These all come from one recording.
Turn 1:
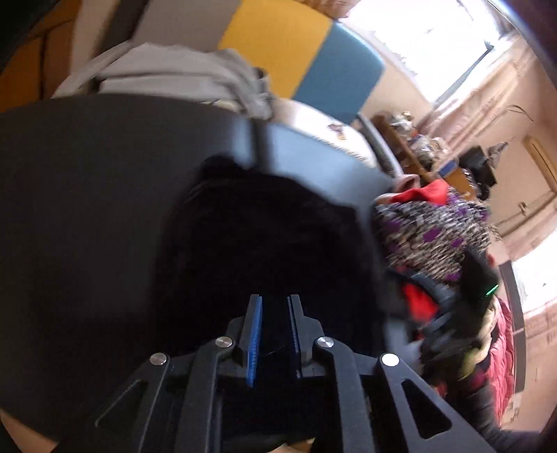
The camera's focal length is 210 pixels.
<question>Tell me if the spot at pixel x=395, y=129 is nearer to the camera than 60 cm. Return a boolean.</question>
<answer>false</answer>
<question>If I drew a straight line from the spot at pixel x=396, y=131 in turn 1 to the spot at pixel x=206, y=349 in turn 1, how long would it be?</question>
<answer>approx. 154.6 cm</answer>
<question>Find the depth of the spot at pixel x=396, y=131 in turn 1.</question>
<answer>approx. 111.0 cm</answer>
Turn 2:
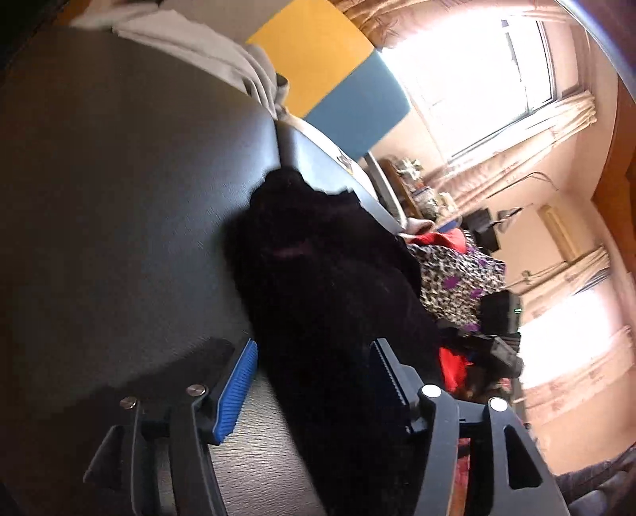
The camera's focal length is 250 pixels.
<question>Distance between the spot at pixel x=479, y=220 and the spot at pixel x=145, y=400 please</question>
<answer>approx. 283.5 cm</answer>
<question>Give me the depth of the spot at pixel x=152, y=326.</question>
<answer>approx. 9.8 cm</answer>
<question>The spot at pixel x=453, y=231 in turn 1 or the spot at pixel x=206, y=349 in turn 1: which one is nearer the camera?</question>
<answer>the spot at pixel x=206, y=349 in turn 1</answer>
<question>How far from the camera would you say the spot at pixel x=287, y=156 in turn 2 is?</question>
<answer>approx. 29.9 cm</answer>
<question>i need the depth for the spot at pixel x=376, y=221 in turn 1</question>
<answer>approx. 40.0 cm</answer>
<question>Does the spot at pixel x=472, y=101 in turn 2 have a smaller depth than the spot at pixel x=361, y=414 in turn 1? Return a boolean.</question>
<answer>false</answer>
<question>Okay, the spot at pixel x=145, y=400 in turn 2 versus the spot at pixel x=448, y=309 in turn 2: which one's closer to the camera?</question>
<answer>the spot at pixel x=145, y=400 in turn 2</answer>
